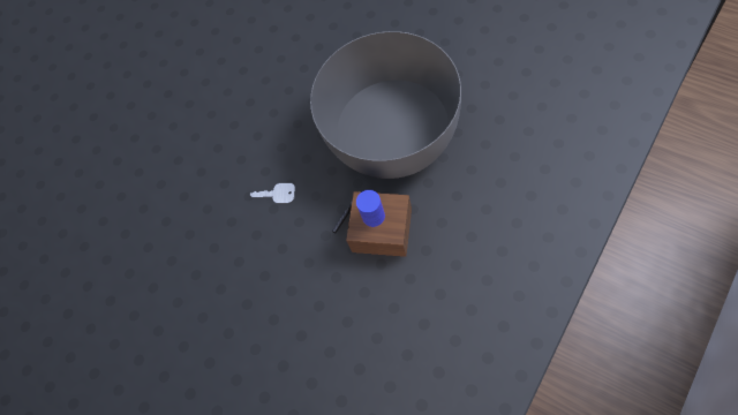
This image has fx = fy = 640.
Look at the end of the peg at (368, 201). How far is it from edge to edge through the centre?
1.0 in

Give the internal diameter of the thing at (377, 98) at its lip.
6.9 in

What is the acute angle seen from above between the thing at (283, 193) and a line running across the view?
2 degrees

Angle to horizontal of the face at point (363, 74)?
71 degrees

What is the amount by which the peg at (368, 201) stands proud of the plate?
1.7 in

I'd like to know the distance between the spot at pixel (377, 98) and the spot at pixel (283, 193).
7.0 in

